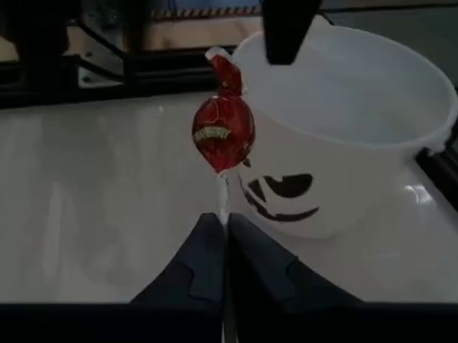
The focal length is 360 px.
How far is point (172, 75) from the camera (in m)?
0.434
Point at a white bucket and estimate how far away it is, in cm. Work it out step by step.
Position in the image: (354, 106)
Edges: (342, 27), (352, 223)
Size in the image = √((352 − 342)² + (223 − 27)²) = 196 px
Actual size ≈ 15.9 cm
Depth = focal length × actual size / size in the image = 360 × 15.9 / 196 = 29.2 cm
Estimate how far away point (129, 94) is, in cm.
41.9
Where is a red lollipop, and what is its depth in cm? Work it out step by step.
Position in the image: (223, 123)
Edges: (195, 116), (244, 102)
Size in the image = √((244 − 195)² + (116 − 102)²) = 51 px
Actual size ≈ 1.6 cm
Depth = focal length × actual size / size in the image = 360 × 1.6 / 51 = 11.3 cm
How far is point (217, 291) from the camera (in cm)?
6.3
